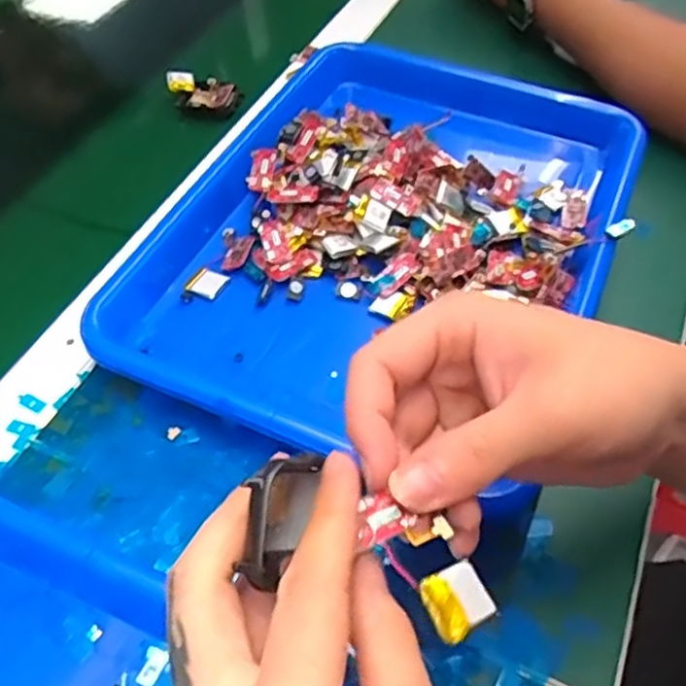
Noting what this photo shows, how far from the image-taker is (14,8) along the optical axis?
1.235m

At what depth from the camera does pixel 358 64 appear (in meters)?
0.525

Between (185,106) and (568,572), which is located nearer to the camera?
(568,572)

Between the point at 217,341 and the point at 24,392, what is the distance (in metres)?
0.108

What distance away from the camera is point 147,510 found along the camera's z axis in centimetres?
33.0

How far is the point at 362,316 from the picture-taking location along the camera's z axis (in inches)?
15.53

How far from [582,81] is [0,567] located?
0.538 m

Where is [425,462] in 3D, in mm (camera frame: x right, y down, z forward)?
(26, 38, 218)

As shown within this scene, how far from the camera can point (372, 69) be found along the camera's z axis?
0.524m

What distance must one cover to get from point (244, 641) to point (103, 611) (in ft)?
0.475

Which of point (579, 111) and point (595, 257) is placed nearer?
point (595, 257)

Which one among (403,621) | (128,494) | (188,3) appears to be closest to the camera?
(403,621)

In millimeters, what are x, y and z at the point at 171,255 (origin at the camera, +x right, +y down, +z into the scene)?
(-107, -55, 425)

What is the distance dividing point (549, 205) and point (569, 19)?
0.640 feet

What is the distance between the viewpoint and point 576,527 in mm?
325

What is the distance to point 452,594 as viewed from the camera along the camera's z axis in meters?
0.207

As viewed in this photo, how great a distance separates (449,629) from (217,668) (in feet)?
0.226

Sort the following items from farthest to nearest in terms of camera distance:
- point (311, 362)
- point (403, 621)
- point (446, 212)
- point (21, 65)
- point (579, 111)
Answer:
point (21, 65), point (579, 111), point (446, 212), point (311, 362), point (403, 621)

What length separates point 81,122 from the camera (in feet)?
4.674

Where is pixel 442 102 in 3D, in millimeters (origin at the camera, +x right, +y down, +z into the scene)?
(75, -180, 513)

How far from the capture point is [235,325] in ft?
1.279

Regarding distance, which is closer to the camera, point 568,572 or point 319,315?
point 568,572

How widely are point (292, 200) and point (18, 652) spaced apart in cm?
27.3
